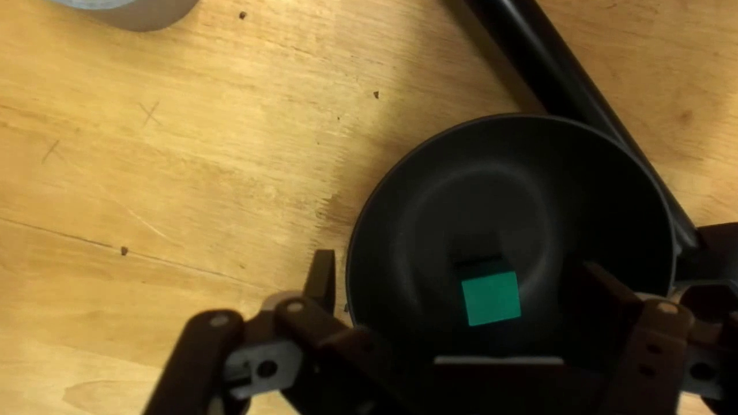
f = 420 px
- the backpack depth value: Not in frame
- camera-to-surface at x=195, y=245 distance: 284 millimetres
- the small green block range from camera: 255 millimetres
